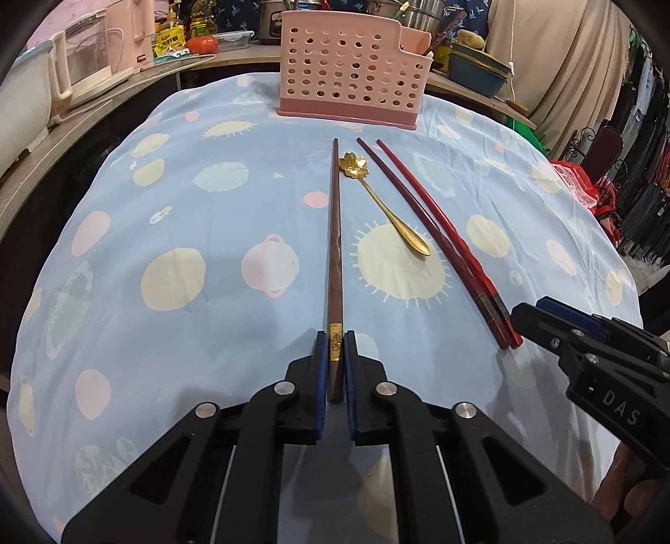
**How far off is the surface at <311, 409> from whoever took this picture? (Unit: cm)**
6.9 centimetres

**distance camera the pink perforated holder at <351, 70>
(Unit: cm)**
23.6 centimetres

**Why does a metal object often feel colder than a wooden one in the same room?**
Metal conducts heat away from your skin faster than wood does.

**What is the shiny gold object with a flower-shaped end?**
A spoon

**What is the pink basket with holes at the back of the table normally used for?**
Holding and organising small items

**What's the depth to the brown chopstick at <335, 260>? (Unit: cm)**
15.6 centimetres

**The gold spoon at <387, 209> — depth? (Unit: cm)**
19.1 centimetres

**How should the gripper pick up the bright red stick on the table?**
Close the jaws gently around its middle so that it stays balanced and doesn't roll.

